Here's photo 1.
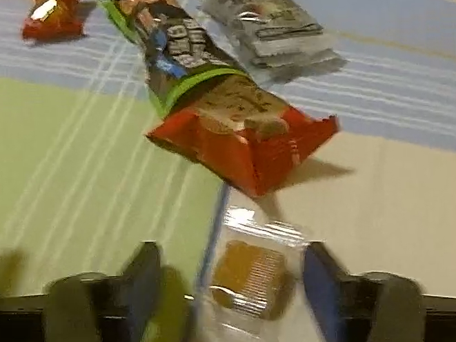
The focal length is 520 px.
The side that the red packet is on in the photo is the left.
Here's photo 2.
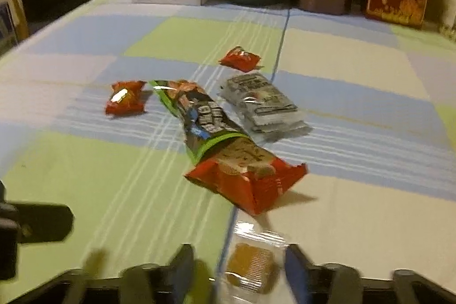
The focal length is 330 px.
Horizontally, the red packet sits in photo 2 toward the left.
